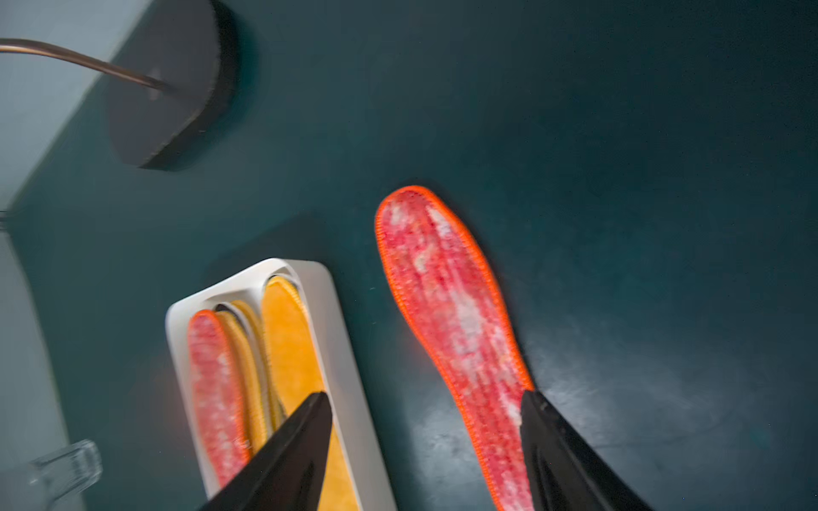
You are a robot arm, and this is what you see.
Where along the depth axis is the orange-yellow insole seen at (294, 366), counting from the camera?
Options: 2.7 in | 6.0 in | 4.0 in | 9.1 in
Answer: 9.1 in
How far is the red white-speckled fabric insole seen at (436, 267) displaced sideways from the gripper fingers in inches?
Answer: 0.4 in right.
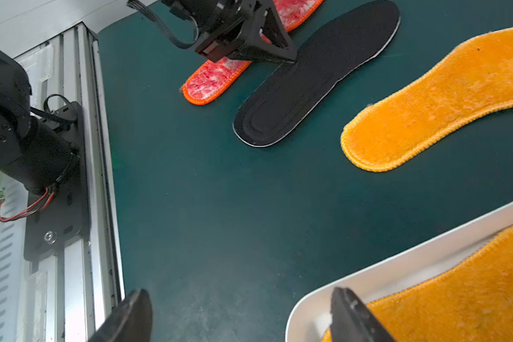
Where along the depth axis is the fluffy orange-yellow insole seen at (509, 66), counting from the camera?
Options: 6.5 in | 11.0 in
Answer: 11.0 in
How far is the black insole seen at (355, 37) displaced sideways from the gripper fingers?
Options: 5.6 in left | 5.6 in right
Answer: 5.6 in right
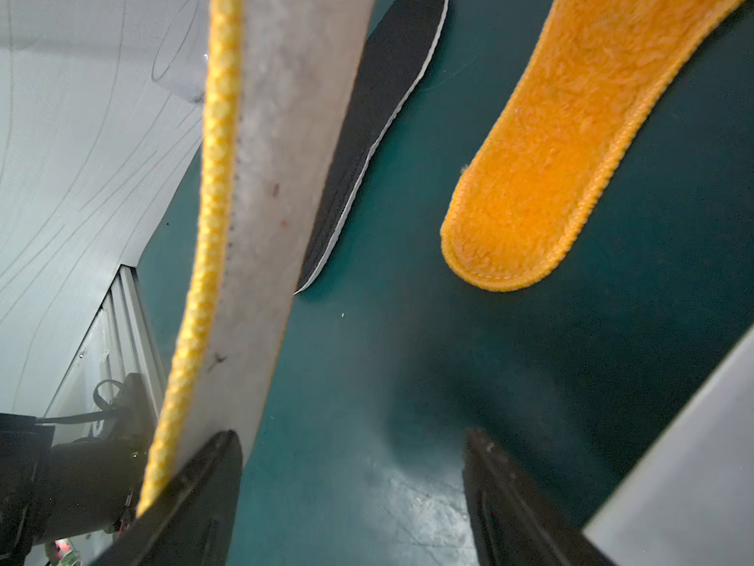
Where along the depth axis is the fuzzy orange insole, counting from the camera?
Options: 5.5 in | 2.8 in | 1.4 in | 0.7 in
Answer: 5.5 in
How far is the fuzzy orange insole displaced sideways from the gripper fingers?
Options: 4.6 in left | 4.6 in right
Answer: 4.6 in right
